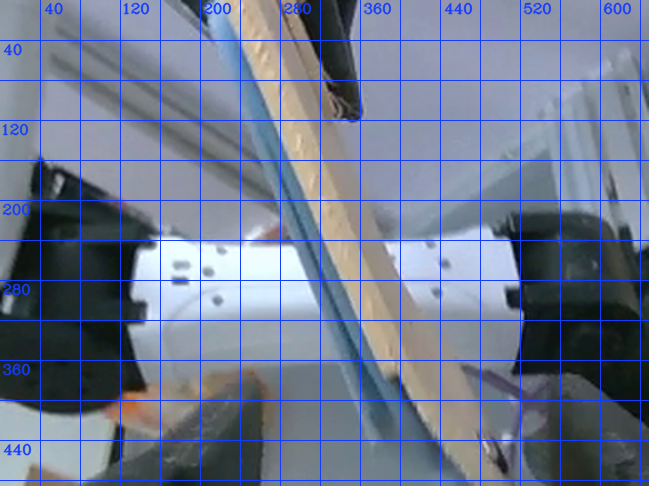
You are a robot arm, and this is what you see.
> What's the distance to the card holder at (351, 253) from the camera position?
The camera is 10.9 centimetres from the card holder at (351, 253).
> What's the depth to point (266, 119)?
Its depth is about 11.0 centimetres.
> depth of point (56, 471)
283.9 centimetres from the camera.
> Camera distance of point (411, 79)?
Estimated at 72.2 centimetres.
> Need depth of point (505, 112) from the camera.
About 74.2 centimetres.
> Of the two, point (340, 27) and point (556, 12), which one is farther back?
Point (556, 12) is the farther one.
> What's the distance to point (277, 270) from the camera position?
The camera is 45.0 centimetres from point (277, 270).
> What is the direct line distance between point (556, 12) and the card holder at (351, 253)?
60.9 centimetres or so.
